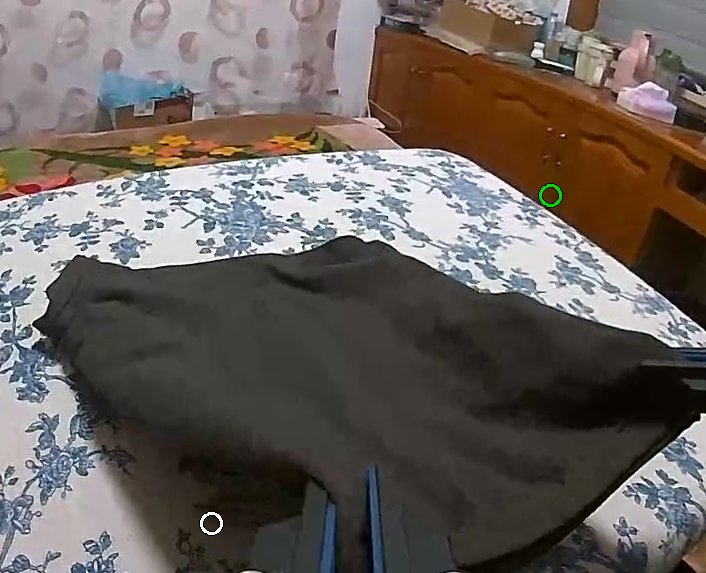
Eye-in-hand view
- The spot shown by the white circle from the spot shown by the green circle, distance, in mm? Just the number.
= 1426
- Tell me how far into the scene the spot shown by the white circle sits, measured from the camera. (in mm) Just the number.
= 188
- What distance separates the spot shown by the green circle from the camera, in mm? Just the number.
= 1432
